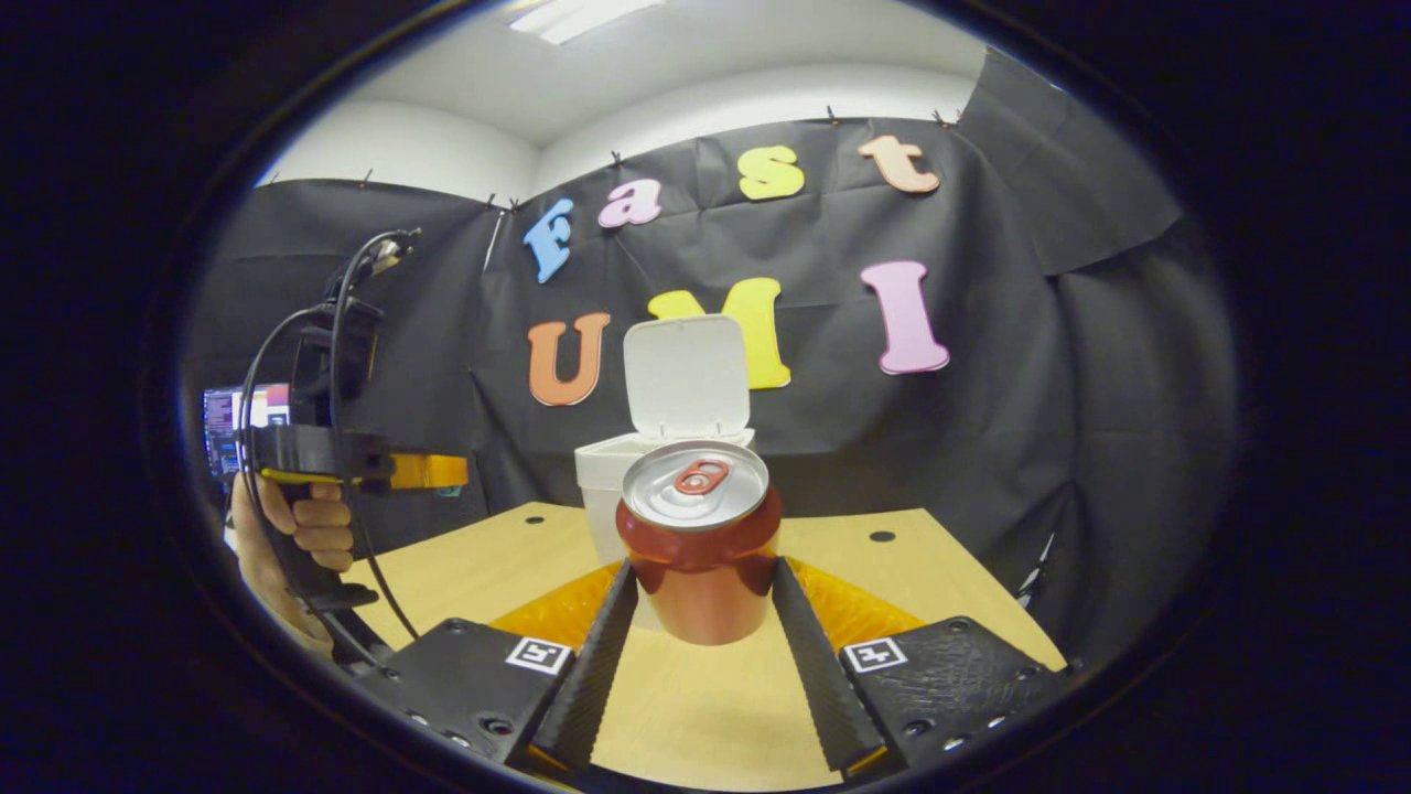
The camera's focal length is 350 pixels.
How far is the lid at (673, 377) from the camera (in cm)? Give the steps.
True size ≈ 19.2 cm
Edge pixels: (627, 380), (748, 373)
Size in the image = √((748 − 627)² + (380 − 373)²) = 121 px
Distance from the camera = focal length × true size / size in the image = 350 × 19.2 / 121 = 55.5 cm
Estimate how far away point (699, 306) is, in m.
0.88
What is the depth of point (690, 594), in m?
0.11
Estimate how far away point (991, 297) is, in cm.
59.1
